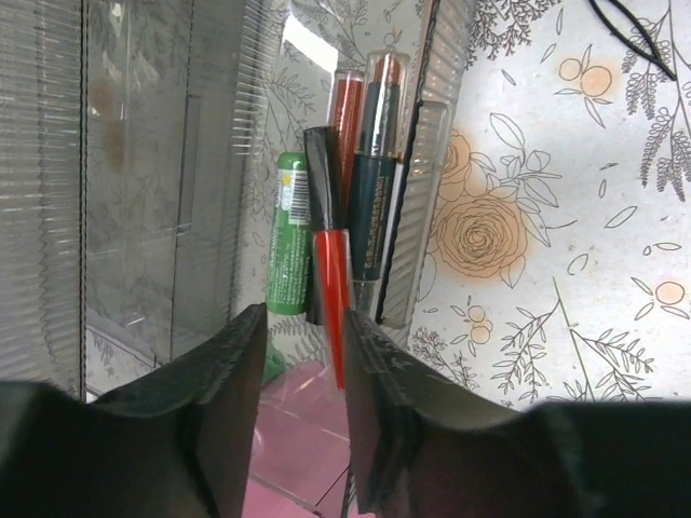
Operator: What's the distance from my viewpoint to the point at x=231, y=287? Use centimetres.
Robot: ~29.5 cm
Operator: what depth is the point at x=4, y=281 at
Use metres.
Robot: ~0.162 m
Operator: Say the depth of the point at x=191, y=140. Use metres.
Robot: ~0.231 m
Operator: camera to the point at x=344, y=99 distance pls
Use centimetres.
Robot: ~17.8 cm
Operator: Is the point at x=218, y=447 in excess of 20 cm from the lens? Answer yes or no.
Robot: no
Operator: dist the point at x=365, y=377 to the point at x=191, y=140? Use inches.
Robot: ~7.0 in
